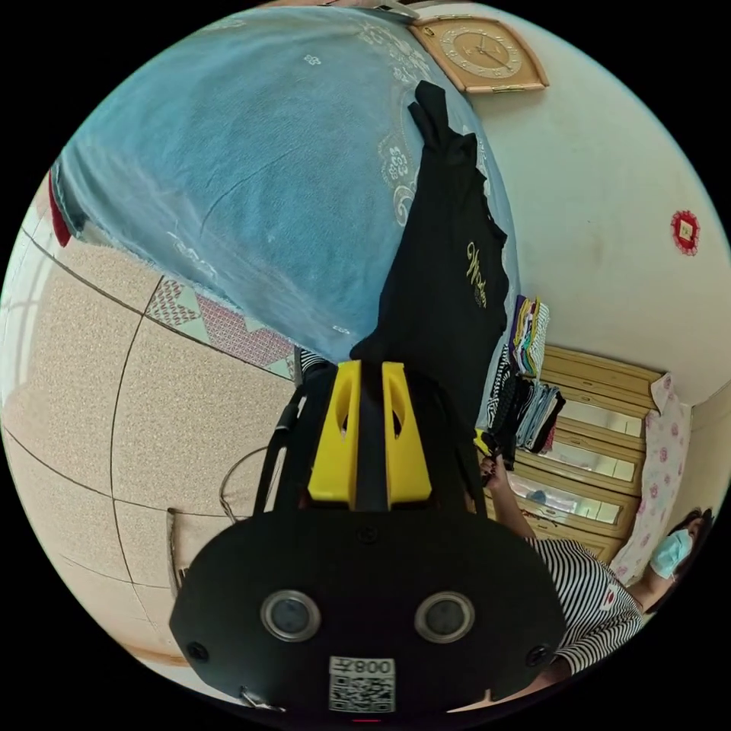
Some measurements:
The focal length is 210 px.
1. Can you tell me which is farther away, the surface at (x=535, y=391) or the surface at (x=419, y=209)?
The surface at (x=535, y=391)
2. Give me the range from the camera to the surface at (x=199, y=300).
436mm
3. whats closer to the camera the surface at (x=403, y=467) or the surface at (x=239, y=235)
The surface at (x=403, y=467)
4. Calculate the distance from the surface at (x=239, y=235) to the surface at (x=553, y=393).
1329mm
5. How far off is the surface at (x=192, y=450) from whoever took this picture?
496mm
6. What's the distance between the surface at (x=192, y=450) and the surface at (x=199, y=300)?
446mm
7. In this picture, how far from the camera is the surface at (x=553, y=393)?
881mm
